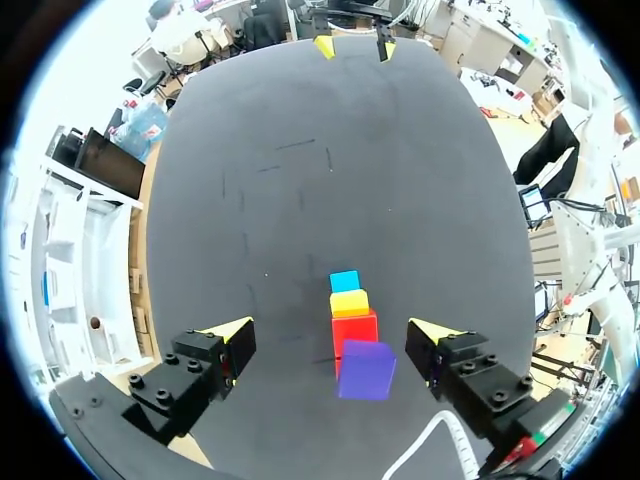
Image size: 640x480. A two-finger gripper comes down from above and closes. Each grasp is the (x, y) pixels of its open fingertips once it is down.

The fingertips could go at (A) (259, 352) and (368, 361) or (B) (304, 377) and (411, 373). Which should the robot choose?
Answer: B

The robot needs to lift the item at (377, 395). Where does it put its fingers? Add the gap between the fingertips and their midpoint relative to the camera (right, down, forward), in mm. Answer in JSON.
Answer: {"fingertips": [[320, 353], [400, 348]], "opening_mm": 56, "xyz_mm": [22, 74, 130]}

